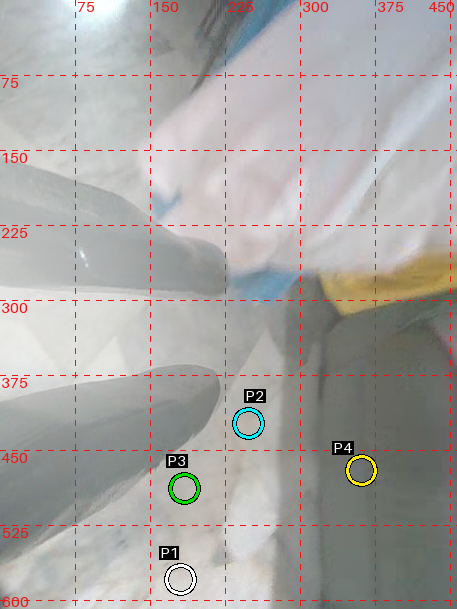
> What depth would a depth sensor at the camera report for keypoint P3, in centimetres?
about 83.2 cm
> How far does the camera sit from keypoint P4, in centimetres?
about 84.3 cm
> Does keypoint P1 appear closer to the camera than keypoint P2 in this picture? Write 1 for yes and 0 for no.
1
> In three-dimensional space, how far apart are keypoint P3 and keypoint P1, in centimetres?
about 16.8 cm
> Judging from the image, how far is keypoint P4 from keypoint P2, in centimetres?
about 28.2 cm
